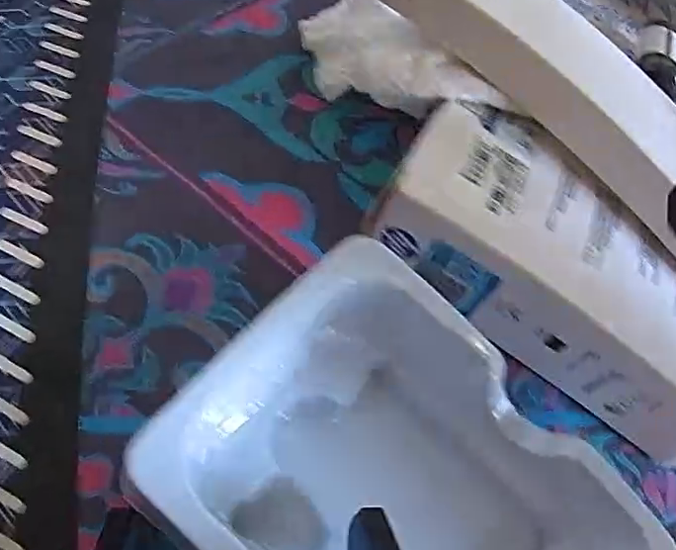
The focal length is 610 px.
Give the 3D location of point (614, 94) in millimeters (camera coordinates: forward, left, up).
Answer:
(146, -74, 50)

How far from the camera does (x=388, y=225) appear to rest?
5.57 inches

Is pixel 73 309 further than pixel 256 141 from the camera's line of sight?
No

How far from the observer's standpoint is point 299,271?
0.503 feet

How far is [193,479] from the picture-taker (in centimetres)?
9.5

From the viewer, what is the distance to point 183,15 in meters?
0.19

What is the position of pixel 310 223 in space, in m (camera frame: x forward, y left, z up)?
(0.161, 0.007, 0.014)

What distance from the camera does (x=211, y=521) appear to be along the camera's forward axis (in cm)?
9.0

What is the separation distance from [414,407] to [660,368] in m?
0.06

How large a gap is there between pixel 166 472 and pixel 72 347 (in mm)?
51

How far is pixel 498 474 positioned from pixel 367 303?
5.1cm

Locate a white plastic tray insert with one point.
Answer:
(385, 469)

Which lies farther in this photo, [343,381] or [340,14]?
[340,14]

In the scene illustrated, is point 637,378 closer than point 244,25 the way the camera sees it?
Yes

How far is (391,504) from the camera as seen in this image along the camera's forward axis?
129 mm

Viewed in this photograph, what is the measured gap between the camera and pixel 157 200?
152 millimetres

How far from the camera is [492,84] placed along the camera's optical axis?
0.15 metres

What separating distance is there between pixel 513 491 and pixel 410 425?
0.03m
